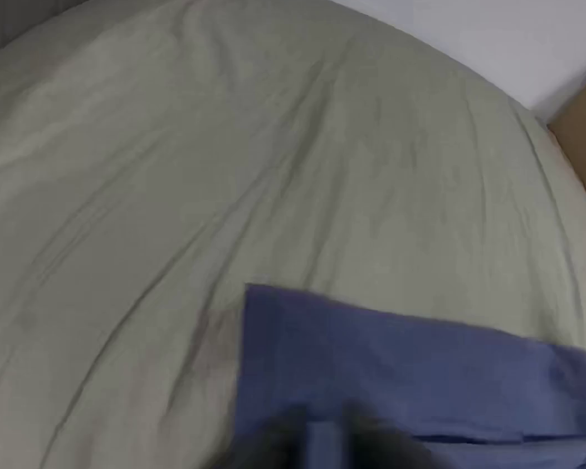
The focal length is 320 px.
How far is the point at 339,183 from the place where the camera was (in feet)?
0.997

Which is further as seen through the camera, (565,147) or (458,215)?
(565,147)

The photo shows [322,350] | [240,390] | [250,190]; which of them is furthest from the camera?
[250,190]

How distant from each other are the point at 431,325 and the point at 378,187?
151 mm

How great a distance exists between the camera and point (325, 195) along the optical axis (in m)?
0.289

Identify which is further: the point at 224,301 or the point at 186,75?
the point at 186,75

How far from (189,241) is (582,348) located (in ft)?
1.578

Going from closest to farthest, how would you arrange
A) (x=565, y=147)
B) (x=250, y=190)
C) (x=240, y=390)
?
1. (x=240, y=390)
2. (x=250, y=190)
3. (x=565, y=147)

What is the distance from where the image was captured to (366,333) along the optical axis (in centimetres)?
21.8

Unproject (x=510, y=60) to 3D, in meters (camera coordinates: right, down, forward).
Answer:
(0.730, -0.643, 0.834)

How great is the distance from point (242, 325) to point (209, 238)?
0.070 m

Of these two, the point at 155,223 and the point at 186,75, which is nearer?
the point at 155,223

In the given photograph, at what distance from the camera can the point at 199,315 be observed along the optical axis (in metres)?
0.192

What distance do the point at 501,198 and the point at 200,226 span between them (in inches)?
16.43

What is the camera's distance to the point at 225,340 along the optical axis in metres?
0.188

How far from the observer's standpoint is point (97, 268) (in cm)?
19.1

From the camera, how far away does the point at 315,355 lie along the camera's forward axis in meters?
0.200

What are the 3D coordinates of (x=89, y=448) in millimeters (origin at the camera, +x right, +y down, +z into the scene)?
(-118, 113, 126)

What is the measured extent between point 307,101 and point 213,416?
356 mm

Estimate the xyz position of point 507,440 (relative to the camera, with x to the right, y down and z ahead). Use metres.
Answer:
(0.179, 0.170, 0.185)

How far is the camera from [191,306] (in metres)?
0.194

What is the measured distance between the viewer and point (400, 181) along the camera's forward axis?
1.107 feet

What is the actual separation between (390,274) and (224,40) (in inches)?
16.91
